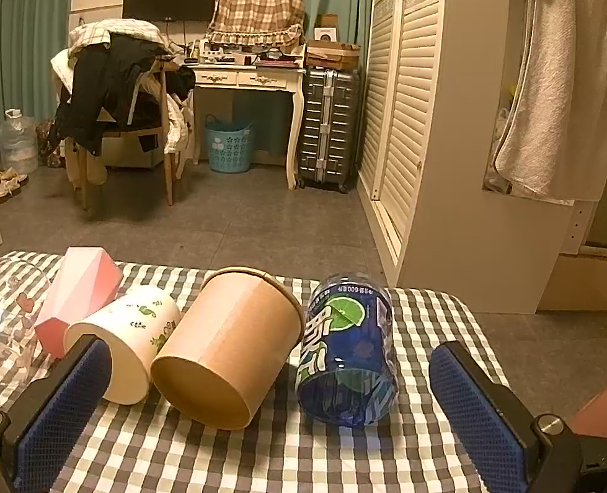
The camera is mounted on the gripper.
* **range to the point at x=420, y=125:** 130 centimetres
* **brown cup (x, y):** x=228, y=346
